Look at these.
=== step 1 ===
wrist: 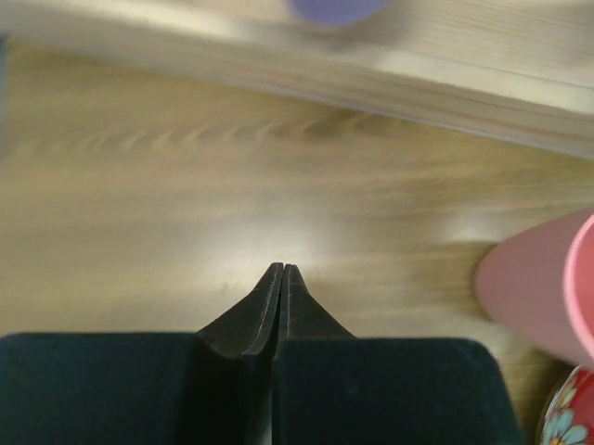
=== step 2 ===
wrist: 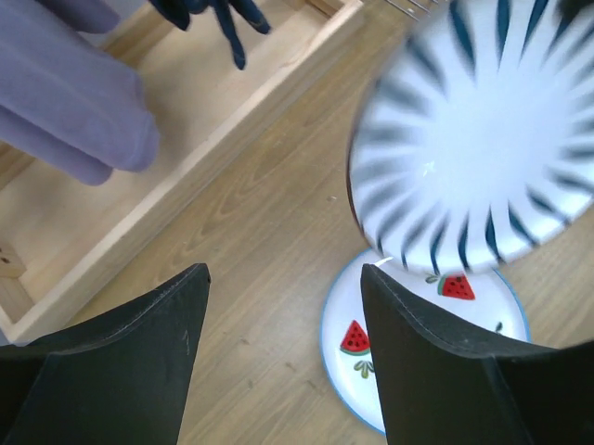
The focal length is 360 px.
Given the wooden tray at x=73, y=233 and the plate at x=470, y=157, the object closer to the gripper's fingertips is the plate.
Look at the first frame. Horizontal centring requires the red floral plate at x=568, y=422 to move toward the left.
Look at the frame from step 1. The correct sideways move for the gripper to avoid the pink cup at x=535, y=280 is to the left.
